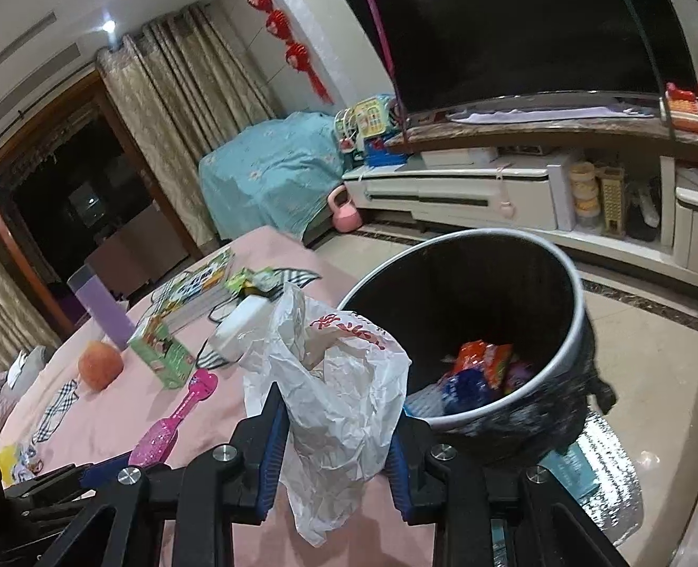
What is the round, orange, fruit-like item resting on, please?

The pink cloth

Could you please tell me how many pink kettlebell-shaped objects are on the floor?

Just one

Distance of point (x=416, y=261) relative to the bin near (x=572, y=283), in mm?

159 mm

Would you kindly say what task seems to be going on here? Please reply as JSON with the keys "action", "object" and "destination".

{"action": "throw away", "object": "crumpled white plastic bag", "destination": "black trash bin"}

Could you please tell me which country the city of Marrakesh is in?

Morocco

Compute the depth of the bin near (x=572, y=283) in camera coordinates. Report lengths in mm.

181 mm

